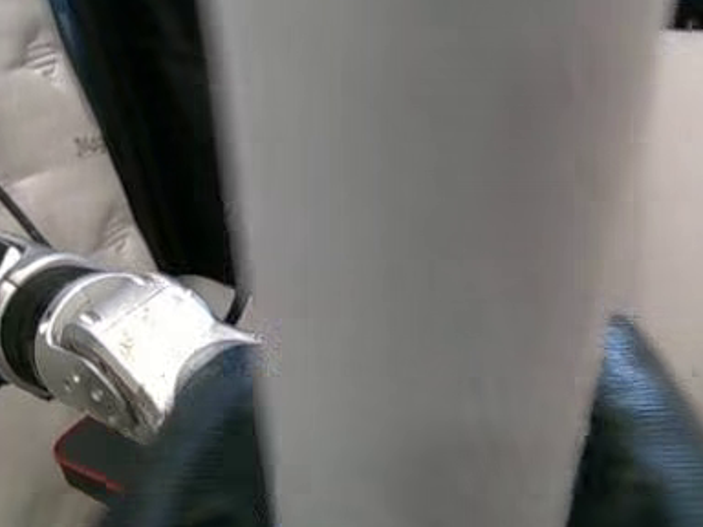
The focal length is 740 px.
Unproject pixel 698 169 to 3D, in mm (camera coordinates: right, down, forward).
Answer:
(377, -102, 794)

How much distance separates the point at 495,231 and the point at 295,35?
1.9 centimetres

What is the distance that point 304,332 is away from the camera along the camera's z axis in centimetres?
6.0

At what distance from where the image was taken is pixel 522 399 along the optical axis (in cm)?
5.9

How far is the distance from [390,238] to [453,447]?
19mm

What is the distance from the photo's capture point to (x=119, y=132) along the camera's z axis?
966 millimetres

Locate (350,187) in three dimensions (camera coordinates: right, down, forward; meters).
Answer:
(0.000, -0.005, 0.053)

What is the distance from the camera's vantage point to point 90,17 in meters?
0.903

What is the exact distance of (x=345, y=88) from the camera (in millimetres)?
50

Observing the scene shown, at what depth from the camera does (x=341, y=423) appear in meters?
0.063

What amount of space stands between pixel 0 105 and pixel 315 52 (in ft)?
2.913

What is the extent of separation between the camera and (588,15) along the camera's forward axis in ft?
0.153

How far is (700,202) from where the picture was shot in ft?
2.647

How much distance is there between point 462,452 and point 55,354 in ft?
0.920

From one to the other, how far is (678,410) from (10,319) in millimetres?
310

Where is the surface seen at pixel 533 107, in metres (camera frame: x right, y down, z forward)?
(0.012, -0.010, 0.048)

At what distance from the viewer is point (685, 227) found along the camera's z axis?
0.823m
